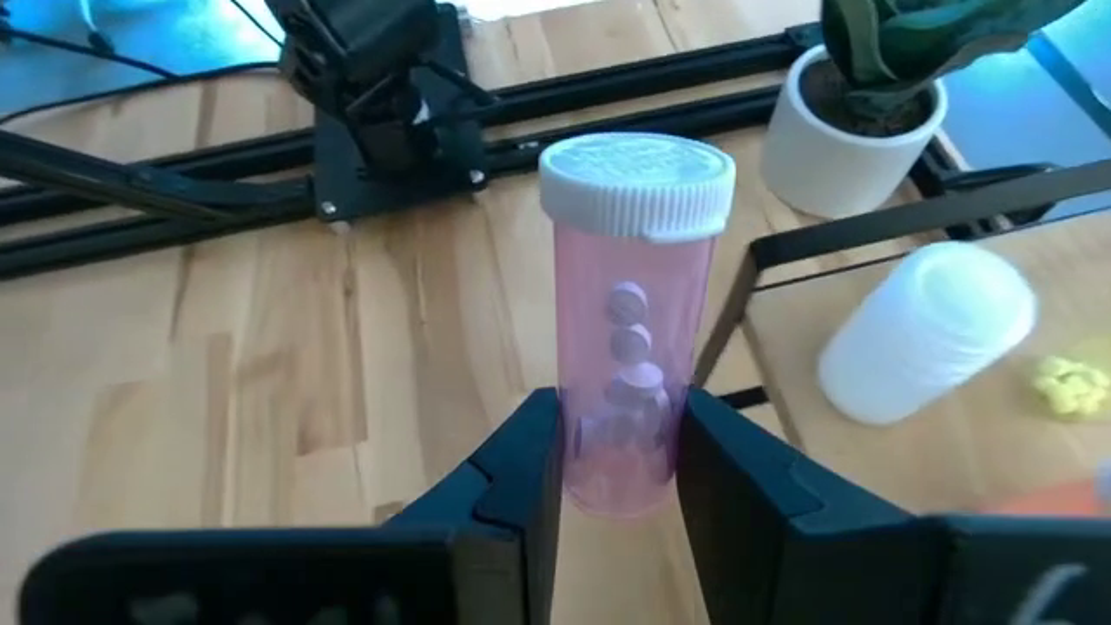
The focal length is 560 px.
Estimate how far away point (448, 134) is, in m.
0.414
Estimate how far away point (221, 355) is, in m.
0.372
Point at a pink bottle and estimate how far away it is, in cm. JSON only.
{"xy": [634, 184], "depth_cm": 7.4}
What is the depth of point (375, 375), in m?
0.360
